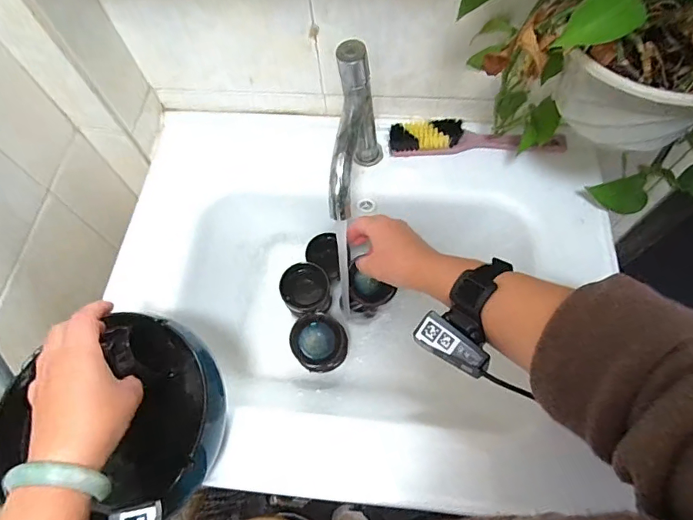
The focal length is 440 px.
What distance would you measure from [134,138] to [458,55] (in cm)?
42.3

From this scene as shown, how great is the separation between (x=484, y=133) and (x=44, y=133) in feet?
1.82

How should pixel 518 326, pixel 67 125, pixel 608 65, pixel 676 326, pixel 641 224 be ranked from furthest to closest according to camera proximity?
pixel 641 224 → pixel 67 125 → pixel 518 326 → pixel 608 65 → pixel 676 326

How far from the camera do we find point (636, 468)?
0.851 ft

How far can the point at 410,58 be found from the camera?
1.677 ft

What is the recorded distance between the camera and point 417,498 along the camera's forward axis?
0.42m

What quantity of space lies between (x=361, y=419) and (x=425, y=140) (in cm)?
35.4

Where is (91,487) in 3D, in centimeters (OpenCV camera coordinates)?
(-17.9, 15.9, 30.5)

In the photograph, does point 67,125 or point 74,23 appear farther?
point 67,125

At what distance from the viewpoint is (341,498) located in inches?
16.70

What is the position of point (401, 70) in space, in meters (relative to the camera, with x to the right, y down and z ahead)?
(0.067, -0.229, 0.526)

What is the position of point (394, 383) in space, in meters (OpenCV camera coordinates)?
(0.060, 0.156, 0.550)

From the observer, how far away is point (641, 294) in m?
0.31

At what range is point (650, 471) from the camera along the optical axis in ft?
0.82

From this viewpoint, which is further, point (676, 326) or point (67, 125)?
point (67, 125)

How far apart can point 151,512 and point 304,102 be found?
494mm

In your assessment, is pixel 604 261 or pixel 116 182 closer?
pixel 604 261

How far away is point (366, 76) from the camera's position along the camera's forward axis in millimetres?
448

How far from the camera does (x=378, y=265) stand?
0.47 m

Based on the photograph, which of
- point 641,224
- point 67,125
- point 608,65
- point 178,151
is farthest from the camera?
point 641,224

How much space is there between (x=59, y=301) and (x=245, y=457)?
34.4 centimetres

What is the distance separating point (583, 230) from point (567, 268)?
0.06 metres

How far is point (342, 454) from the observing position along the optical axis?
47.0cm
